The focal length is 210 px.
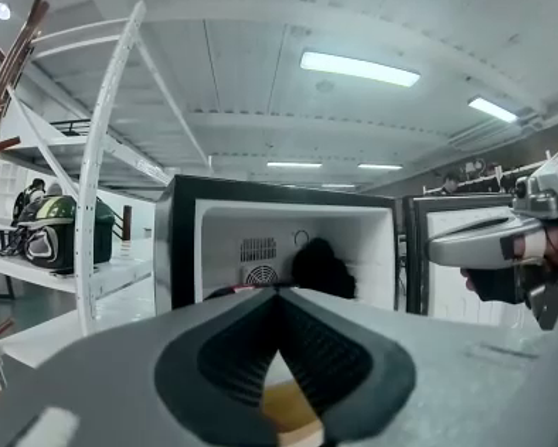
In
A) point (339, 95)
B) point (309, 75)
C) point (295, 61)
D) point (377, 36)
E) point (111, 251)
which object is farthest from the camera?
point (339, 95)

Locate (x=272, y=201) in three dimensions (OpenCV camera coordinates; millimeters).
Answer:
(-7, -25, 245)

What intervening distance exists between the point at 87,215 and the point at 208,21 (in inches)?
74.37

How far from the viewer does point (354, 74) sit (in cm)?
154.8

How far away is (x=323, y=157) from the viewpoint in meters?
4.481

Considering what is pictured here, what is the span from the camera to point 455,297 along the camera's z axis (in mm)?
388

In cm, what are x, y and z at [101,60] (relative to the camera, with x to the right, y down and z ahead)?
(-75.1, -64.6, 55.7)

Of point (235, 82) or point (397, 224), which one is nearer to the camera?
point (397, 224)

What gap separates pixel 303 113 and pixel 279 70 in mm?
1088

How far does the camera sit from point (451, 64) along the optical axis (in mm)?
1480

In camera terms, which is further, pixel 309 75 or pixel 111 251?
pixel 309 75

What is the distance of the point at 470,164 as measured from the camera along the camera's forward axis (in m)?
3.608

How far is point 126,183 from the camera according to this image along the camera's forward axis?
104.9 cm

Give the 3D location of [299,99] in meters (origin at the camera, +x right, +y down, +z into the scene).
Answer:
(0.297, -1.694, 2.605)

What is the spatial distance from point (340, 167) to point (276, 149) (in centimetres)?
160.1

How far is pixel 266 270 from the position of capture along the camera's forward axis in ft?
1.548

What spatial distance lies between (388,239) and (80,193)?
2.456 ft

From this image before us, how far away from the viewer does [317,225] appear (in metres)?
0.560

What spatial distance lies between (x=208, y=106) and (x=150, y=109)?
2.039m

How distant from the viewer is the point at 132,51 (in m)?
0.536

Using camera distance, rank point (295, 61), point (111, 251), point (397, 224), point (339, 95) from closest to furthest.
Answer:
point (397, 224), point (111, 251), point (295, 61), point (339, 95)

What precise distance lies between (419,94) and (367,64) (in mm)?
1536

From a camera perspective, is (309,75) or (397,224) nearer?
(397,224)
